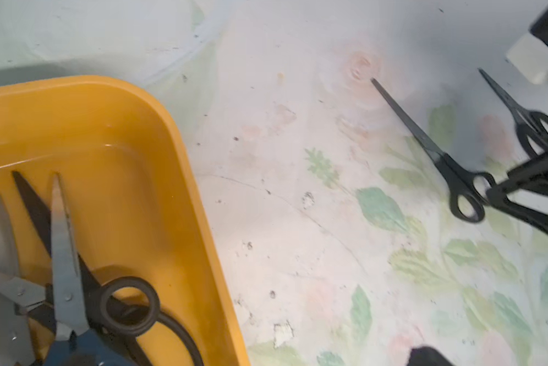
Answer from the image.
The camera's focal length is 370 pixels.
Counting only the direction the gripper points, the blue-handled scissors at (78,339) is ahead of the jaw tips by three inches.
The side of the gripper that the blue-handled scissors at (78,339) is on is the left.
